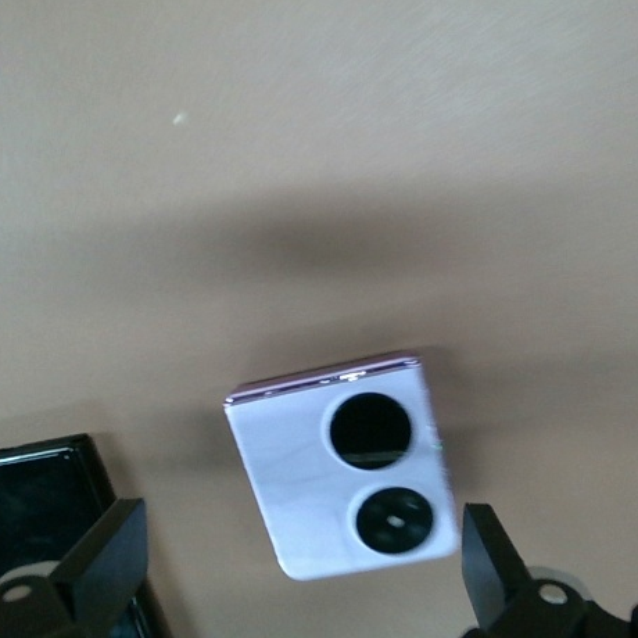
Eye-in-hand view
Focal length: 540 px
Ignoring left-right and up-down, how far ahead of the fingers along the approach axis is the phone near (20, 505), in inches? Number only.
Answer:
2.2
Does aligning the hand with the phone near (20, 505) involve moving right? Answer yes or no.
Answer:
no
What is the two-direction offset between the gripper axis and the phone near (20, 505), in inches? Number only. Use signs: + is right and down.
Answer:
[-4.8, 0.9]
